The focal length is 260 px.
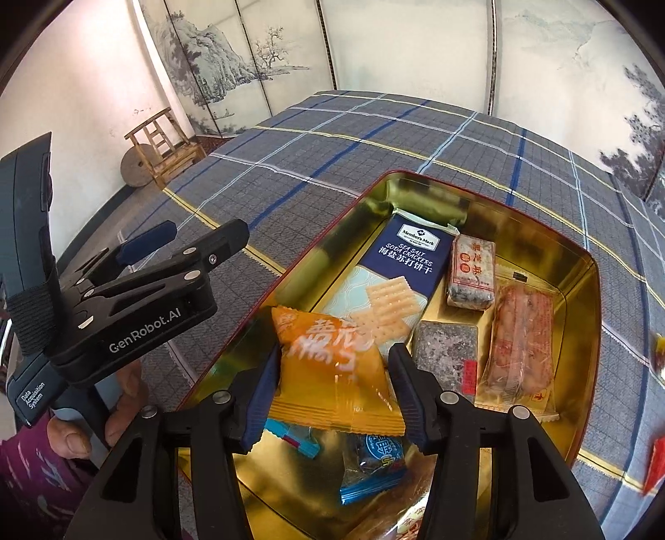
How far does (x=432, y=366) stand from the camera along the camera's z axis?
0.12 meters

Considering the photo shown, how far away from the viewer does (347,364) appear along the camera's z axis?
0.322 ft

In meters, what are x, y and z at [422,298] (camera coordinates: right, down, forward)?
(0.055, 0.010, 0.151)

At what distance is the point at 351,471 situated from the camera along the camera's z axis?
0.329 ft

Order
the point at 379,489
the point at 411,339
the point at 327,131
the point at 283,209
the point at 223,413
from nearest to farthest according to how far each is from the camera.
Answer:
the point at 223,413, the point at 379,489, the point at 411,339, the point at 283,209, the point at 327,131

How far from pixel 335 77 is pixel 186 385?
0.90 metres

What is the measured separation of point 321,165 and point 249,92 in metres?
1.12

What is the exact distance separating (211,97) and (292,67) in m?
0.73

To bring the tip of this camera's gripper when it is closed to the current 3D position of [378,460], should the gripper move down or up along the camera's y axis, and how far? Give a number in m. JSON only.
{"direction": "down", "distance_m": 0.047}

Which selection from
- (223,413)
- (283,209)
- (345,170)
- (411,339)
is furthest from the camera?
(345,170)

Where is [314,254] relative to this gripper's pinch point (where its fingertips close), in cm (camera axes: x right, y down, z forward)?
(-1.2, -5.2, 1.9)

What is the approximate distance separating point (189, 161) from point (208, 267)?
1859 millimetres

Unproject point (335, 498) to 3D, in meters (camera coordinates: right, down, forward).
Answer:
(0.001, 0.122, 0.106)

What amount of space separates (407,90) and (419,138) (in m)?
0.43

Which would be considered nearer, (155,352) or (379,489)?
(379,489)

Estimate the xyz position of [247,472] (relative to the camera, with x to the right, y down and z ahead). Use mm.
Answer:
(-53, 117, 119)

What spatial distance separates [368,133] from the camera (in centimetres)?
32.9

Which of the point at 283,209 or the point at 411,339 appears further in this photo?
the point at 283,209

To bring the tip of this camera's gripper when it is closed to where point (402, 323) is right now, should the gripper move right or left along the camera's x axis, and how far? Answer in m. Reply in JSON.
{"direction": "right", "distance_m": 0.040}

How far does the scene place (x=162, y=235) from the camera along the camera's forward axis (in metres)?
0.17

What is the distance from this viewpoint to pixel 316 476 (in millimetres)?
115

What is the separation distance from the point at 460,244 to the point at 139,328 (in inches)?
7.31

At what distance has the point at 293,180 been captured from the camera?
28.0cm

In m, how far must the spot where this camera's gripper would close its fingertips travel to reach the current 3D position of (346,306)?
0.03

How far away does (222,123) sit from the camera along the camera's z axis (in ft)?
4.13

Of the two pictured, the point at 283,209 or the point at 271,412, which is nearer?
the point at 271,412

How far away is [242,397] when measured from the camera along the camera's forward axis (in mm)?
75
